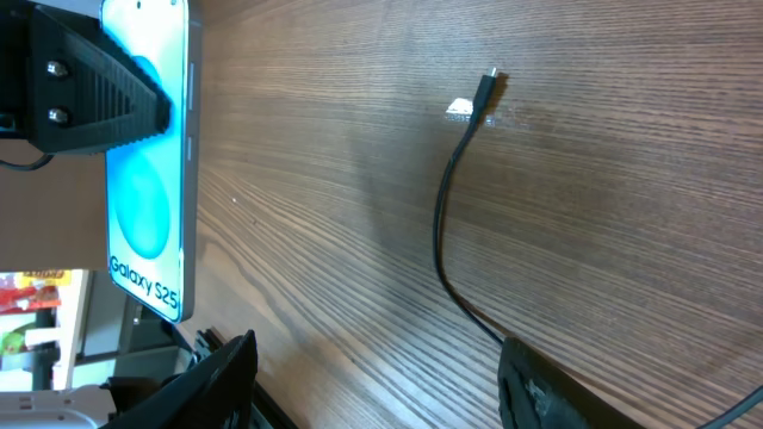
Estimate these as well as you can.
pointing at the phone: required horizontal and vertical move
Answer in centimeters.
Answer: Left: 9.2 cm and up: 7.5 cm.
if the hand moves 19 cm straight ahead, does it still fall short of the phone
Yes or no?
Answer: No.
